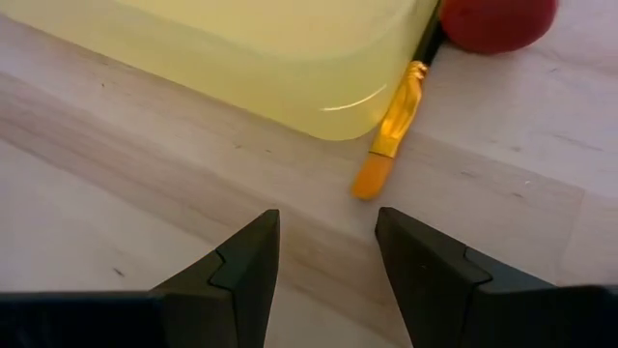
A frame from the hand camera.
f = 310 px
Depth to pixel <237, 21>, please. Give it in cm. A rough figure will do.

12 cm

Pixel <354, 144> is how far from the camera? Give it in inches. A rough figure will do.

4 in

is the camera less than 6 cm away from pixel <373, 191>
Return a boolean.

False

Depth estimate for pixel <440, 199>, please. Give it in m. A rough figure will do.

0.10 m

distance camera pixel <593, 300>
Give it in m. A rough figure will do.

0.04 m

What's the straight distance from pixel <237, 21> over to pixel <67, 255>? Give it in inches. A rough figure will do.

4 in

